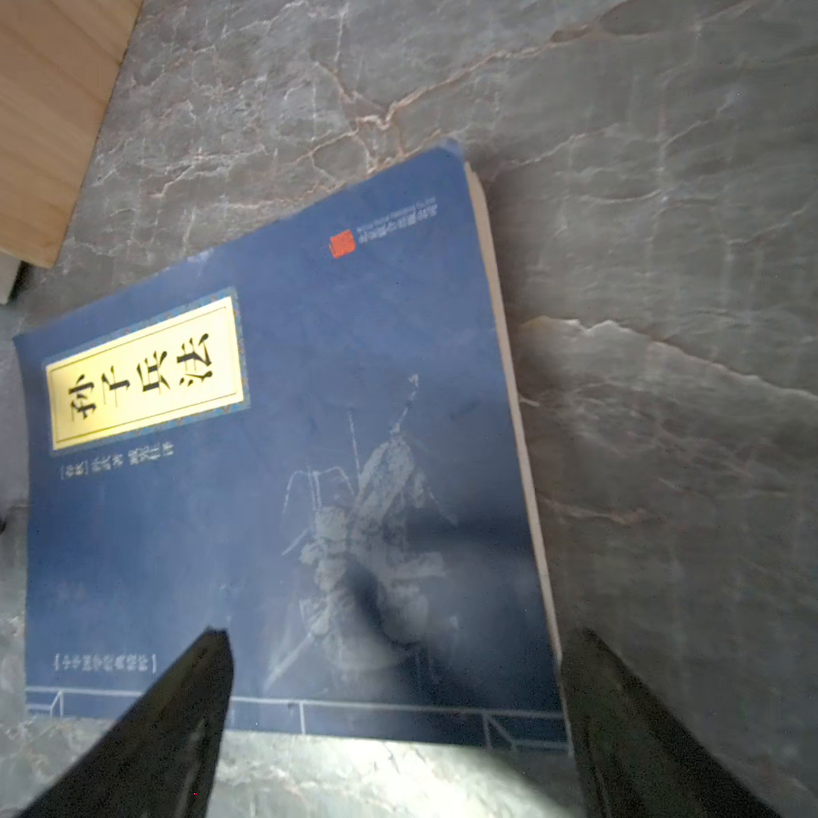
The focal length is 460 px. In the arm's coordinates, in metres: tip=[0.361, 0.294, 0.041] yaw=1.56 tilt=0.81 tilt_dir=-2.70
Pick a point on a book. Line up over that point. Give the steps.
Book: pixel (286, 461)
Spot straight below the gripper: (413, 640)
Error right in the picture ~ -0.034 m
Error up in the picture ~ 0.040 m
Picture right, in the arm's axes = (cos(yaw), sin(yaw)) = (cos(1.56), sin(1.56)) = (0.011, 1.000)
Picture up, in the arm's axes = (-sin(yaw), cos(yaw)) = (-1.000, 0.011)
Move = error right * picture right + error up * picture up = -0.034 * (0.011, 1.000) + 0.040 * (-1.000, 0.011) = (-0.040, -0.034) m
New position = tip + move = (0.361, 0.294) + (-0.040, -0.034) = (0.321, 0.260) m
Length of the move = sqrt((-0.040)**2 + (-0.034)**2) = 0.052 m
Lined up before the move (within 0.02 m)? 0.052 >= 0.02, so no
